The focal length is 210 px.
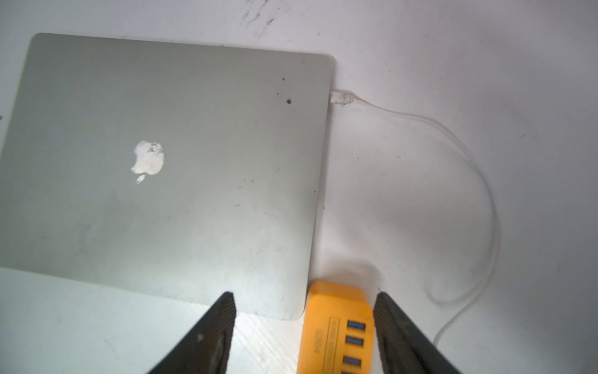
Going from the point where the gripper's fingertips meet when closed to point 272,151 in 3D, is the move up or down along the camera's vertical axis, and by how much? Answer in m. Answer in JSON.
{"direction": "up", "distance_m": 0.081}

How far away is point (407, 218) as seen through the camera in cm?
18.7

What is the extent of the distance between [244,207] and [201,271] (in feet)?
0.213

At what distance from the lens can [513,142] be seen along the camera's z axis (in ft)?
0.626

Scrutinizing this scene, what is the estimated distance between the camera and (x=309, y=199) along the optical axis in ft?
0.624

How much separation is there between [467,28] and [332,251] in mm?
242

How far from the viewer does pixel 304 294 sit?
0.591 feet

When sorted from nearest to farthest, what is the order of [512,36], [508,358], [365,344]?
1. [365,344]
2. [508,358]
3. [512,36]

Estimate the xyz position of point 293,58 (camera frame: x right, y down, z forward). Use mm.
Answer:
(-5, -117, 207)

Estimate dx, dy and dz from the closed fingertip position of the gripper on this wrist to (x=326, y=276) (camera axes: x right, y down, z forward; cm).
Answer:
(2.4, 2.3, 8.9)

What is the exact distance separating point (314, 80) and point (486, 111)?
0.163 metres

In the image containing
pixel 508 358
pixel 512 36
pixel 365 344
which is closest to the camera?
pixel 365 344

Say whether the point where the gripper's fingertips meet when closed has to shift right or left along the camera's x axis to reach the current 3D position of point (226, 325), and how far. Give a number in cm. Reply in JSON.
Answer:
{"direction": "left", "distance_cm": 3.2}

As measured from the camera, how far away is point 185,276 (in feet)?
0.617

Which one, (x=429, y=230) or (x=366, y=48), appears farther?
(x=366, y=48)

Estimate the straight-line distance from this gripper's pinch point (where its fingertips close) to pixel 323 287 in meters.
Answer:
0.077

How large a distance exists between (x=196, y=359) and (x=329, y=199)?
0.143 metres

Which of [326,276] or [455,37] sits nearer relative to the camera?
[326,276]

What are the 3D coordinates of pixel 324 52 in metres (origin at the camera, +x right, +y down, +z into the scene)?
(0.026, -0.124, 0.209)

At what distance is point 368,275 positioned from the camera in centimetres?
18.3

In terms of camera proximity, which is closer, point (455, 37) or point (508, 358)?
point (508, 358)

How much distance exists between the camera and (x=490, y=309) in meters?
0.177

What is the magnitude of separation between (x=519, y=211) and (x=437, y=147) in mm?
86

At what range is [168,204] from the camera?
0.642 feet

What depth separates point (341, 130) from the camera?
0.198 meters

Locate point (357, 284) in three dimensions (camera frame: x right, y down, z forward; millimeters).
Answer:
(51, 80, 182)

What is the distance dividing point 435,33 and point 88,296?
40.6cm
